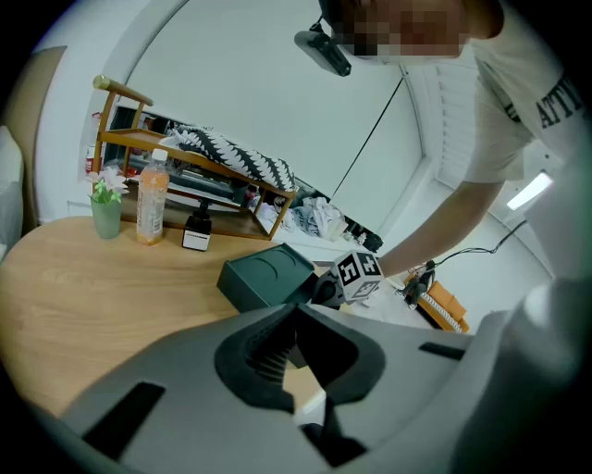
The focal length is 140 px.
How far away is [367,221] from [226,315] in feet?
7.711

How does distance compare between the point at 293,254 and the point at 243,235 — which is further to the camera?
the point at 243,235

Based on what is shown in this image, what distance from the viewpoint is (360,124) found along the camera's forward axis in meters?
1.028

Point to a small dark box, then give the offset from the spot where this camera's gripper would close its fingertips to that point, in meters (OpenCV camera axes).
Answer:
(196, 237), offset (-0.270, -0.051, 0.210)

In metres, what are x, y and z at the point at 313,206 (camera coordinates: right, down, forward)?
(0.151, -0.283, 1.309)

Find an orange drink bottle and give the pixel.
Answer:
(152, 197)

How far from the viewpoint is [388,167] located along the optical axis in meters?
1.608

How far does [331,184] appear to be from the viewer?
1.299 meters

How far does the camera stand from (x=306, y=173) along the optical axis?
3.568 feet

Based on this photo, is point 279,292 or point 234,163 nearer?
point 279,292

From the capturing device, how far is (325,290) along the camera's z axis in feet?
1.178

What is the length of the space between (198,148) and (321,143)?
96.7 centimetres

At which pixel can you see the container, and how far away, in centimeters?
(263, 277), 30.2 centimeters

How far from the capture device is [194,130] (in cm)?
31.2

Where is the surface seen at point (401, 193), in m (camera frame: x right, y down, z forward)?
(2.044, -0.853, 2.300)

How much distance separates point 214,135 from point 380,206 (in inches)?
95.97

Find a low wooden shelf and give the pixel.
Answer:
(200,176)

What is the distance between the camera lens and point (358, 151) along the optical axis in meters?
1.211

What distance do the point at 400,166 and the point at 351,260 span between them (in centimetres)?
239.7

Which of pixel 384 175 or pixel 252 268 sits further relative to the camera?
pixel 384 175

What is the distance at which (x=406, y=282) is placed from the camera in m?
2.373
